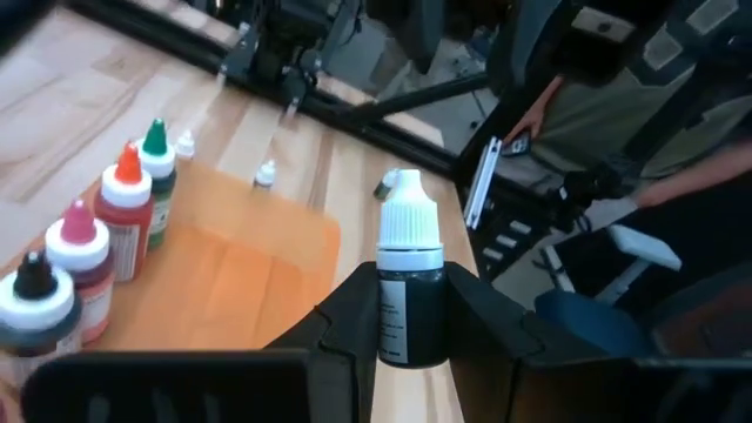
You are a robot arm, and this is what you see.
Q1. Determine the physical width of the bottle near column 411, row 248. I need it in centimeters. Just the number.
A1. 1.7

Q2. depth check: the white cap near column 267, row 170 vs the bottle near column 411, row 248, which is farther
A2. white cap

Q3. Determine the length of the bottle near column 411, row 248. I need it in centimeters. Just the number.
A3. 5.0

